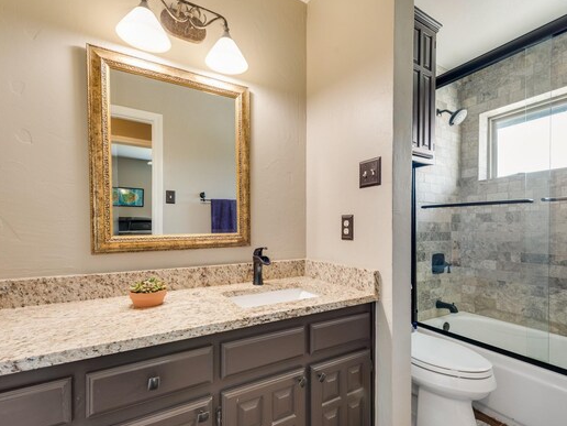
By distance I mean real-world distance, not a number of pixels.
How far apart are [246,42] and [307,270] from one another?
4.54 feet

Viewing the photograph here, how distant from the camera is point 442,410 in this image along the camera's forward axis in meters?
1.39

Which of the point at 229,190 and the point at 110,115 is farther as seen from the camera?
the point at 229,190

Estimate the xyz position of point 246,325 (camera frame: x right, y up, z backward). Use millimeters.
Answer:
(-125, -390, -940)

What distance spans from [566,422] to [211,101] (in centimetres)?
256

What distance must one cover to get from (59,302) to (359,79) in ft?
5.49

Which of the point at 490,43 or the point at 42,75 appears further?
the point at 490,43

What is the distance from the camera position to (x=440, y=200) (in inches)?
96.0

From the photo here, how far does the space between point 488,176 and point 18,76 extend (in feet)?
10.3

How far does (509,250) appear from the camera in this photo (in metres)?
2.20

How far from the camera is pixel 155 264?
134 cm

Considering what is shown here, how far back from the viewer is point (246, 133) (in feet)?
5.15

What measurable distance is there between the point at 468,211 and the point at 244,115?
2134 mm

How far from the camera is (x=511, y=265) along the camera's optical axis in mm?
2190

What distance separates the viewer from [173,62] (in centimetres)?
142

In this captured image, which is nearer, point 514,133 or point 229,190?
point 229,190

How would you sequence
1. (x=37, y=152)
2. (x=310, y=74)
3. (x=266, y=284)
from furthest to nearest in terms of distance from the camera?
(x=310, y=74) > (x=266, y=284) > (x=37, y=152)

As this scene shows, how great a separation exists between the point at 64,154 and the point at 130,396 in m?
0.98

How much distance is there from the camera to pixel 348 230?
1.41 meters

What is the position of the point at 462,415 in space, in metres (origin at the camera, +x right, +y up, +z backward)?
(0.93, -1.05, -1.35)

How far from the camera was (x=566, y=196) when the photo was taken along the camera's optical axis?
6.42 feet

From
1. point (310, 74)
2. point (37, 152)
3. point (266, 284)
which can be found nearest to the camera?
point (37, 152)

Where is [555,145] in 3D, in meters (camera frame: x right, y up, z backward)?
(2.11, 0.52, -2.04)
